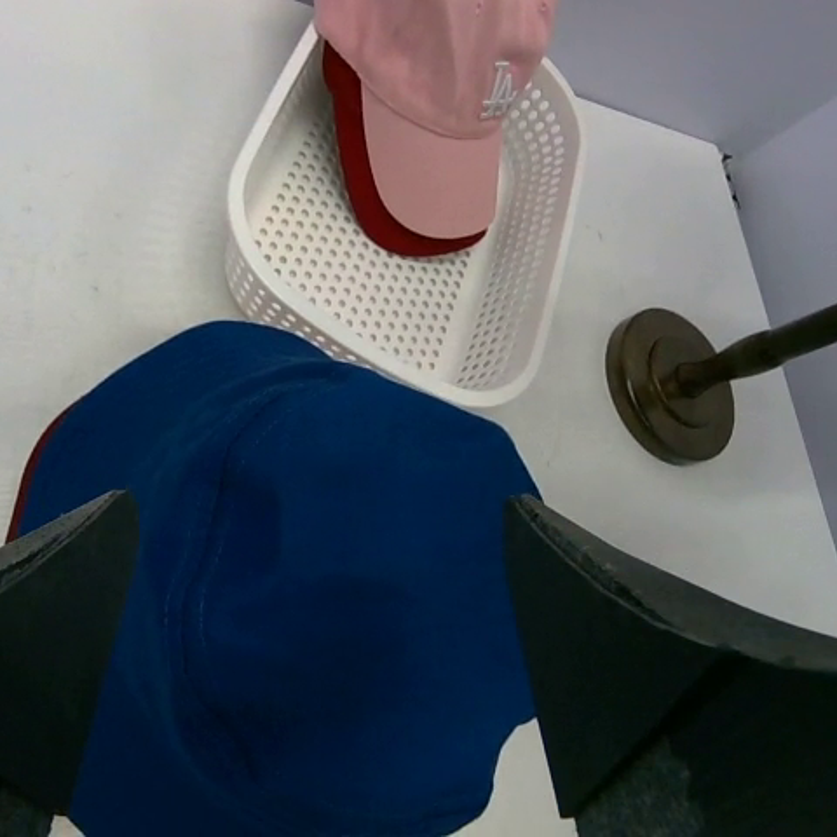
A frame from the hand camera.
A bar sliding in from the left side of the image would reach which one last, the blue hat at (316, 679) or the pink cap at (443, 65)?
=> the pink cap
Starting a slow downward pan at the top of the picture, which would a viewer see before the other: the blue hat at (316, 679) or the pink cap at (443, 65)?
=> the pink cap
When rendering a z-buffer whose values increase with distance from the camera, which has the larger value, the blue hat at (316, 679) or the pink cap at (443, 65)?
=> the pink cap
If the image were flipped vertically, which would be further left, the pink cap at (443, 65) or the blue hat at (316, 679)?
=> the blue hat
